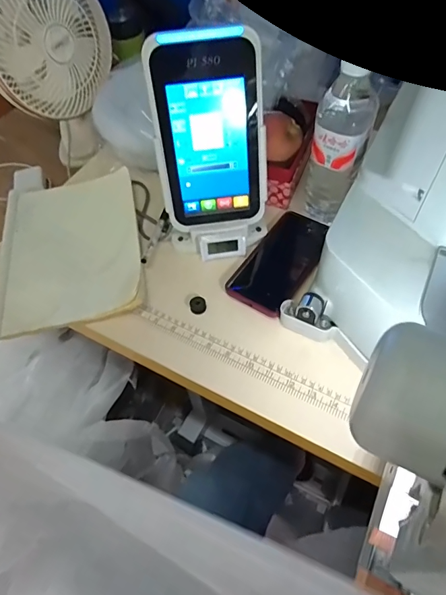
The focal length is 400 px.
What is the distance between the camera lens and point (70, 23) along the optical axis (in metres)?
0.627

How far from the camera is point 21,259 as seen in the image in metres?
0.557

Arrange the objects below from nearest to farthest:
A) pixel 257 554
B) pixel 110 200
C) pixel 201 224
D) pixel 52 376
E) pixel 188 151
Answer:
pixel 257 554
pixel 188 151
pixel 201 224
pixel 110 200
pixel 52 376

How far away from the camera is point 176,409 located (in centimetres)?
117.0

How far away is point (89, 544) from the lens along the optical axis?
429 mm

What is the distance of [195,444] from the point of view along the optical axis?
1012 millimetres

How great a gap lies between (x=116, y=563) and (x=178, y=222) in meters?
0.399

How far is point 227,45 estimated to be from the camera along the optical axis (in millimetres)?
416

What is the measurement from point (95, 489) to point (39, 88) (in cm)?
58.9

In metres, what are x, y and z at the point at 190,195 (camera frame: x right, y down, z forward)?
(-0.041, -0.131, 0.512)

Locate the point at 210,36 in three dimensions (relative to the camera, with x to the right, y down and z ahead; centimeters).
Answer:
(-1.3, -26.7, 40.8)

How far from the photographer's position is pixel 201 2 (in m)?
0.618

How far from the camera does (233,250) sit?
539mm

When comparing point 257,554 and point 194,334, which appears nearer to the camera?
point 257,554

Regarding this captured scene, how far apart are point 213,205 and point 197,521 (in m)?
0.374

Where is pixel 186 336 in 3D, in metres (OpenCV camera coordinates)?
(-0.045, 0.048, 0.487)

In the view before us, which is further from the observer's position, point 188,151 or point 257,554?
point 188,151

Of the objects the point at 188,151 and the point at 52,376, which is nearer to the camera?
the point at 188,151

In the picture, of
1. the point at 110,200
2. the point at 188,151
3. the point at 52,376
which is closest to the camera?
the point at 188,151

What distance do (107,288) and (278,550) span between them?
360 mm

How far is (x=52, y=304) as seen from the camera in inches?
19.95

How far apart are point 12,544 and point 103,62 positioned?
73.0cm
